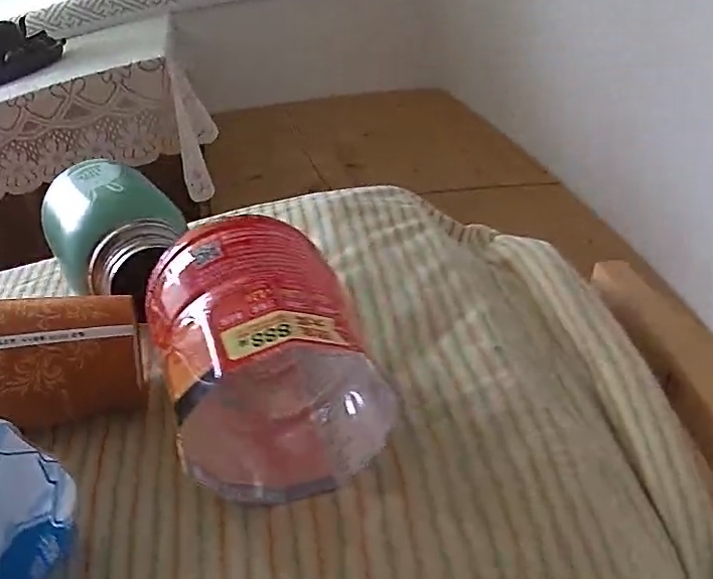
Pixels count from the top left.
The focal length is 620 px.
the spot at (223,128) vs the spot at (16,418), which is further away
the spot at (223,128)
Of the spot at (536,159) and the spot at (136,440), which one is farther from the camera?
the spot at (536,159)
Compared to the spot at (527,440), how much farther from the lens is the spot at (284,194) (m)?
0.96 meters
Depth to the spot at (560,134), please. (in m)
1.20 meters
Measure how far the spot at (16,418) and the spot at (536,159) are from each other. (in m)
1.26 meters
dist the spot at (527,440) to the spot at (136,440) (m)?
0.18 meters
